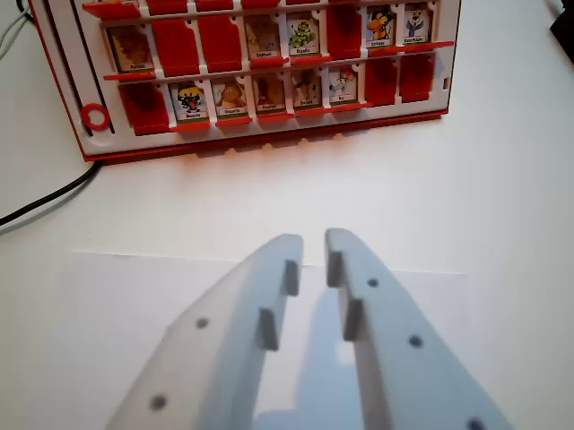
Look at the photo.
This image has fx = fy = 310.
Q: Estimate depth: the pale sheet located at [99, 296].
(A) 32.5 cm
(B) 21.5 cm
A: (B)
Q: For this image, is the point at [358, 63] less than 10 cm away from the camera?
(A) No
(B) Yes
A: (A)
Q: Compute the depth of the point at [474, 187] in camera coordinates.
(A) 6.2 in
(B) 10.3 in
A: (B)
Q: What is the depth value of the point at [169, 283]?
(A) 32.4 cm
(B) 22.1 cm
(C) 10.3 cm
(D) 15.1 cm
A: (B)
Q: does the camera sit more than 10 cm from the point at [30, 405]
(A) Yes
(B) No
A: (A)
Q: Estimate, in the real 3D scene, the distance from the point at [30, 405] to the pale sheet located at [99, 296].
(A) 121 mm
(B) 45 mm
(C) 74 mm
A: (C)
